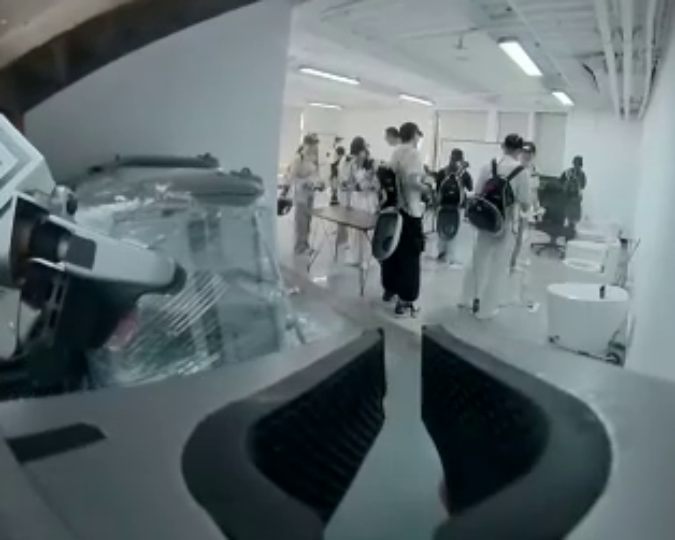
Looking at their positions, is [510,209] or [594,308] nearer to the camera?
[594,308]

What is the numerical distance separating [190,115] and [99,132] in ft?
2.006

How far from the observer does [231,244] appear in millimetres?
1099

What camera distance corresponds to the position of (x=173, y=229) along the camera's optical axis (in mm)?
953

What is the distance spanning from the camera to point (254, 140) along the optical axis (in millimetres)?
2466

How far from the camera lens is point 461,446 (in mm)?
91

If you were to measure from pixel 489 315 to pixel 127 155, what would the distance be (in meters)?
3.243

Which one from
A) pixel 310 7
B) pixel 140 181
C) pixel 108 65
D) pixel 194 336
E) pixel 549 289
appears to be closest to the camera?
pixel 140 181

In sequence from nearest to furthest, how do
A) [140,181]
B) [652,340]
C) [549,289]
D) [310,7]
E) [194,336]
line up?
[140,181]
[194,336]
[652,340]
[310,7]
[549,289]

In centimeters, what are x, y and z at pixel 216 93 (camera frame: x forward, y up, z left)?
(210.4, 121.6, 93.6)

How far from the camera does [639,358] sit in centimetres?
150.4

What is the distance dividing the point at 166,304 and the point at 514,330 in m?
2.816

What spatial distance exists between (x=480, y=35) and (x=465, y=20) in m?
0.396

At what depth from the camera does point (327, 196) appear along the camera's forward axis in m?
4.254

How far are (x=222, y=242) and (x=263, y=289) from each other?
0.257 metres

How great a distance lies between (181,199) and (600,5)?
239.4 cm

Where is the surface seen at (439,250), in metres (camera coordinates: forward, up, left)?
(4.437, 0.232, -1.417)

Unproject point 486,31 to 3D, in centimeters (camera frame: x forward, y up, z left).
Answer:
(224.6, 217.7, -136.2)

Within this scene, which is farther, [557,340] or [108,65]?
[557,340]

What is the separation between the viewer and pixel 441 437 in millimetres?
101

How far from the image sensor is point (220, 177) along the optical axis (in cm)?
108.4

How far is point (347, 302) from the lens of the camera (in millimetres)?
3199

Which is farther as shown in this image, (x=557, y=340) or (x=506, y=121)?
(x=506, y=121)
